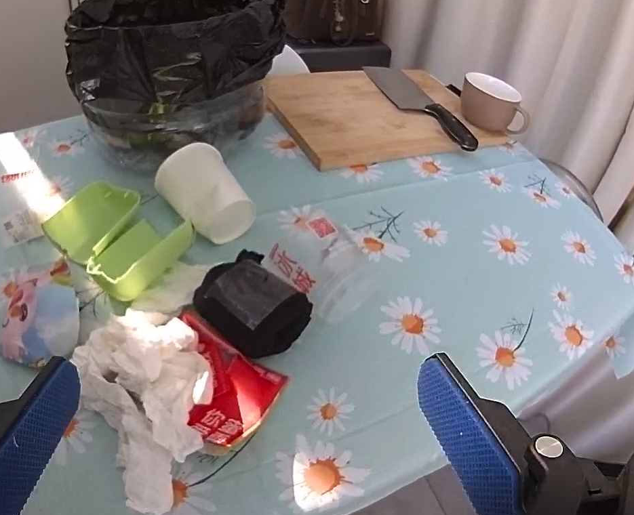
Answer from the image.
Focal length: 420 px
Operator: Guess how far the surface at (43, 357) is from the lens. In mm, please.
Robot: 261 millimetres
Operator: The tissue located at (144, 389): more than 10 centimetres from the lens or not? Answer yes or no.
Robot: yes
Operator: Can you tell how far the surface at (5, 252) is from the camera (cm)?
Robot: 34.4 centimetres
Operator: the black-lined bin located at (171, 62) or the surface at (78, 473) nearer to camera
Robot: the surface at (78, 473)
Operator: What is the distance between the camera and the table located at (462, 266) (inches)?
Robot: 16.8 inches
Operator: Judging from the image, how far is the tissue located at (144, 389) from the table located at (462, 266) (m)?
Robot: 0.330 metres
